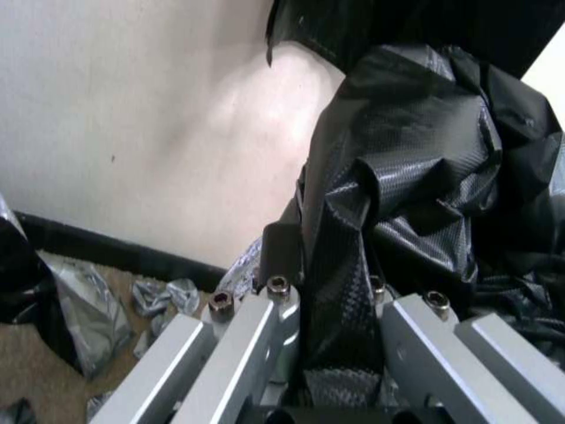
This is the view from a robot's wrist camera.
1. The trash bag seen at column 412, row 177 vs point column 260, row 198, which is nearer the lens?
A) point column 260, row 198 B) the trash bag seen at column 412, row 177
B)
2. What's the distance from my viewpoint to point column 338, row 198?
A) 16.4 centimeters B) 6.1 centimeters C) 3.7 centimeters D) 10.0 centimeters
D)
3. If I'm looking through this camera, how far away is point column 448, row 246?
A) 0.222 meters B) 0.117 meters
B)
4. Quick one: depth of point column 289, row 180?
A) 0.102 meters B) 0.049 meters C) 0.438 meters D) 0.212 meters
C)
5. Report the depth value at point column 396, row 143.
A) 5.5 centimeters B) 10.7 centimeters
B)
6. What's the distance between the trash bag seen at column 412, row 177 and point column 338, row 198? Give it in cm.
2.8 centimeters
